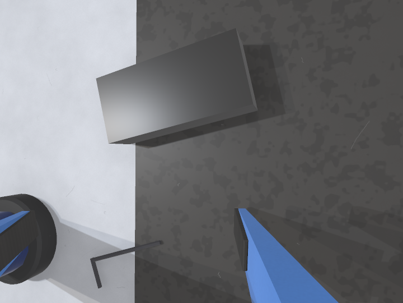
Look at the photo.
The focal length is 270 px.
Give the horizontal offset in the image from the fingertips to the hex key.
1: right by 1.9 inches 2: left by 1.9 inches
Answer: 2: left by 1.9 inches
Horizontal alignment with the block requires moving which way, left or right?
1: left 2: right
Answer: 2: right
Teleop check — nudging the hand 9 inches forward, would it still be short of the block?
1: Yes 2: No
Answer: 2: No
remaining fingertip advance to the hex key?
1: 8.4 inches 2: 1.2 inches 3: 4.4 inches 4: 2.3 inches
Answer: 3: 4.4 inches
